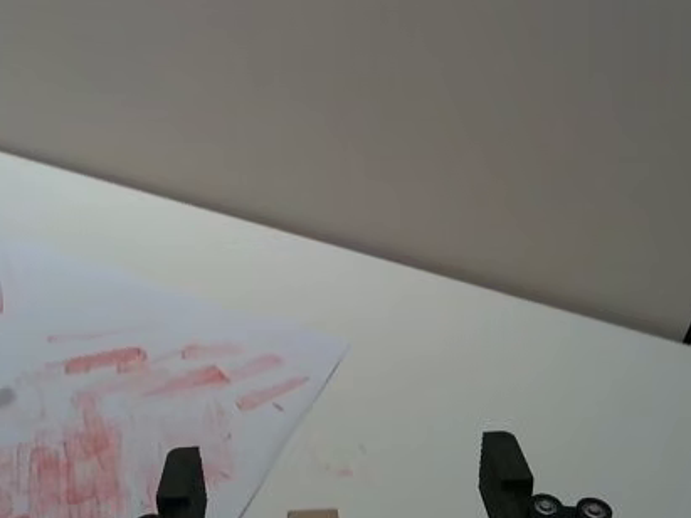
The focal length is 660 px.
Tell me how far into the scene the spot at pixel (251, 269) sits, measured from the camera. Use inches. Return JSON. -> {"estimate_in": 17.2}
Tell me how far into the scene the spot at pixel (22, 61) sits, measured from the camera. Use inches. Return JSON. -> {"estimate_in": 20.4}
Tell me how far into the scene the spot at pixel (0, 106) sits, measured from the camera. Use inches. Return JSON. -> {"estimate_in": 21.5}
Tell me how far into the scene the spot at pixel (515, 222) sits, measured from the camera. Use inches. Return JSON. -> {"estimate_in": 17.1}
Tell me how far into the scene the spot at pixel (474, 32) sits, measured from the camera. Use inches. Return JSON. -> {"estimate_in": 15.6}
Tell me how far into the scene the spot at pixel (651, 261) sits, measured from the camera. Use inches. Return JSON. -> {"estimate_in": 16.4}
